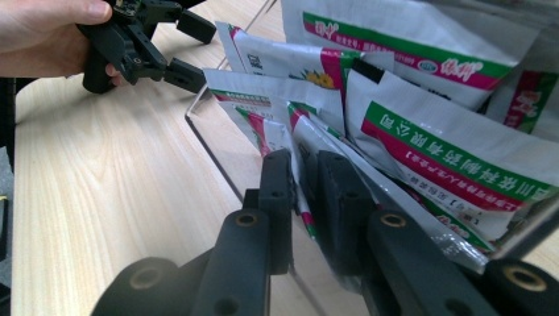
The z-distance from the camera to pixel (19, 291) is 19 cm.
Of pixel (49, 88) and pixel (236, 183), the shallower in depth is pixel (236, 183).
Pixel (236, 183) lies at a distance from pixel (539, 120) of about 17 cm.
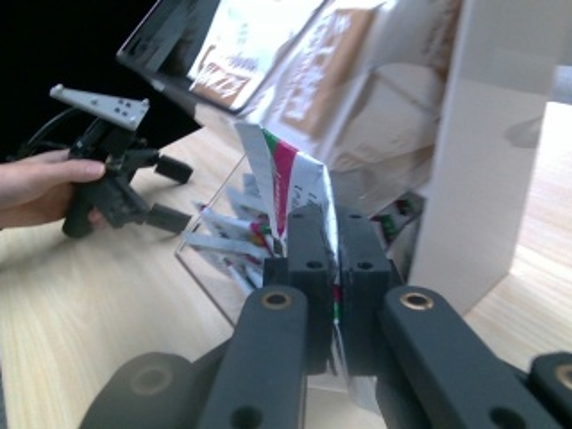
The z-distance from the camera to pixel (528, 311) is 25 cm.
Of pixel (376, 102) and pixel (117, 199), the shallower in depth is pixel (376, 102).
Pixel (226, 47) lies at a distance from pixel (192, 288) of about 22 cm.
